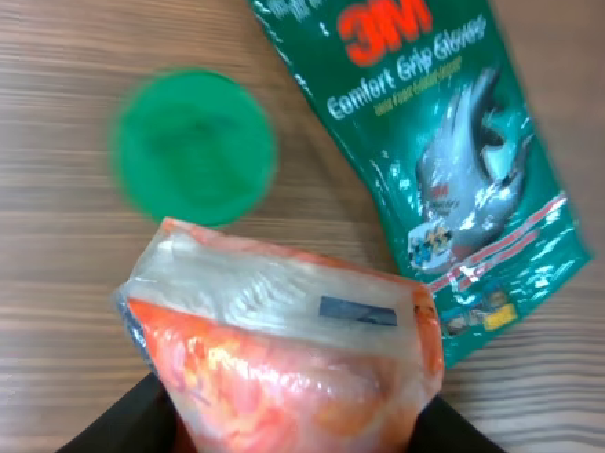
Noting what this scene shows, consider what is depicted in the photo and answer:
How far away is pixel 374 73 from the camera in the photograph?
27.3 cm

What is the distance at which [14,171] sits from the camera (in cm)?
24.3

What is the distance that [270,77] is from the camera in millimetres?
275

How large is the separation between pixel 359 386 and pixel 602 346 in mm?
394

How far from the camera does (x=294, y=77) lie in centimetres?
26.8

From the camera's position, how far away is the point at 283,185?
286 millimetres

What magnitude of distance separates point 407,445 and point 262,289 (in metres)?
0.034

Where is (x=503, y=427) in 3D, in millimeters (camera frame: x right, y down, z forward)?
(158, 158, 356)

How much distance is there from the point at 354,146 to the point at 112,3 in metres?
0.163

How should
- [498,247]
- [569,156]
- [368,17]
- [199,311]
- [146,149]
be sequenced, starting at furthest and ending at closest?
[569,156]
[498,247]
[368,17]
[146,149]
[199,311]

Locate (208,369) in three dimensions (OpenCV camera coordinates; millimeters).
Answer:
(-15, 22, 69)

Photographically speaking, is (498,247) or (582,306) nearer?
(498,247)

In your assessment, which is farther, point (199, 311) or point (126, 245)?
point (126, 245)

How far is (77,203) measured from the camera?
0.254 meters

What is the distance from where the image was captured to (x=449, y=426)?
0.214 feet

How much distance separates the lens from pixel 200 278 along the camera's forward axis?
7.8 centimetres

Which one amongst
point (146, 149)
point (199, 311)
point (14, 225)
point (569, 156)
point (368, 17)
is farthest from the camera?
point (569, 156)

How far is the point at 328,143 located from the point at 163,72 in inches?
4.33

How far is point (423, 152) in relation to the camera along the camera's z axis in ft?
0.940

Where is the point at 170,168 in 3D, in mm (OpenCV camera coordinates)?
(-56, -24, 186)

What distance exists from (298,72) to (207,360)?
0.226 m

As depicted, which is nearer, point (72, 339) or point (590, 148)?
point (72, 339)
